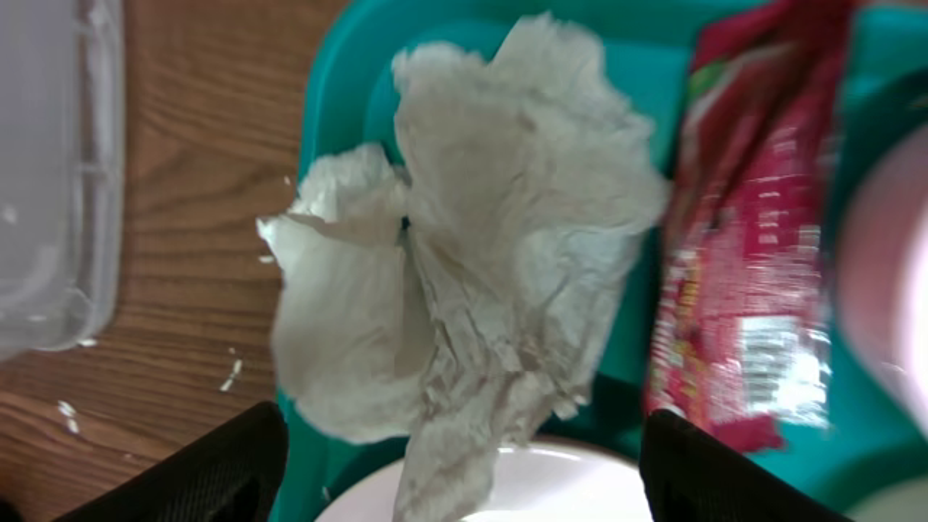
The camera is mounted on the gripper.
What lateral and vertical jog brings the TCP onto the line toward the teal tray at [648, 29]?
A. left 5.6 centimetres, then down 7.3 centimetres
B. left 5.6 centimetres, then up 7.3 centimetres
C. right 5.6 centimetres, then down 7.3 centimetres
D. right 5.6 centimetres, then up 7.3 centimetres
D. right 5.6 centimetres, then up 7.3 centimetres
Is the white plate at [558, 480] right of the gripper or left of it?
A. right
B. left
A. right
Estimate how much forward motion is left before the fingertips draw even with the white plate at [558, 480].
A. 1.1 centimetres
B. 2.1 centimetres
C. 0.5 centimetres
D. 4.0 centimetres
D. 4.0 centimetres
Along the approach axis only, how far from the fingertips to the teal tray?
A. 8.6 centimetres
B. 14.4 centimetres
A. 8.6 centimetres
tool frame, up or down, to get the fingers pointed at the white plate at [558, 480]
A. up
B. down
B. down
